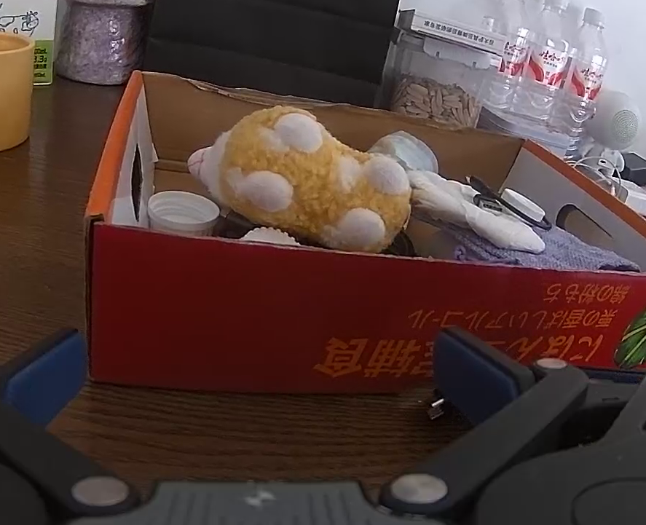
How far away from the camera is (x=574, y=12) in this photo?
24.34 inches

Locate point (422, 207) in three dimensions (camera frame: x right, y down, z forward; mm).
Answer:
(54, -29, 289)

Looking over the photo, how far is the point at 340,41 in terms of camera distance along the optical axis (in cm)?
53.4

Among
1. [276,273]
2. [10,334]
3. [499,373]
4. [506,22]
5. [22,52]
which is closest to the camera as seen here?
[499,373]

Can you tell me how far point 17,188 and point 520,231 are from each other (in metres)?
0.300

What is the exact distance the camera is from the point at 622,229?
336 mm

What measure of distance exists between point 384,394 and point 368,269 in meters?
0.073

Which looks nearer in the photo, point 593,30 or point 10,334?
point 10,334

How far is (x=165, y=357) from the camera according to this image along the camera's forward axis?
0.191 meters

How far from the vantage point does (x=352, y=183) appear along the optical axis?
265mm

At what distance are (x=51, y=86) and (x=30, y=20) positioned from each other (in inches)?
3.12

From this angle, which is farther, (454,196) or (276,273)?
(454,196)

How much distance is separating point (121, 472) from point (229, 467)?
0.123 feet

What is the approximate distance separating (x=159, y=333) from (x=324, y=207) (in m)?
0.111

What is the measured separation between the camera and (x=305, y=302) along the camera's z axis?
189 mm

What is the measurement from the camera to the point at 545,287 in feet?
0.712

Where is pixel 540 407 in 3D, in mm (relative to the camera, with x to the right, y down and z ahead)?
(36, 25, 83)

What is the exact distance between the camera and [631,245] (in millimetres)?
326

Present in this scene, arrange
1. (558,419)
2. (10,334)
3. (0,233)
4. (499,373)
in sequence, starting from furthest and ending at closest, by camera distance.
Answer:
(0,233), (10,334), (499,373), (558,419)

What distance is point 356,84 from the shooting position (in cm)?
55.6

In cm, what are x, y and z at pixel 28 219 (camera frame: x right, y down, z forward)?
(-16.8, -2.2, 27.9)

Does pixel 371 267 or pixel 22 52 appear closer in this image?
pixel 371 267

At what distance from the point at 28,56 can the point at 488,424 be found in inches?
15.12
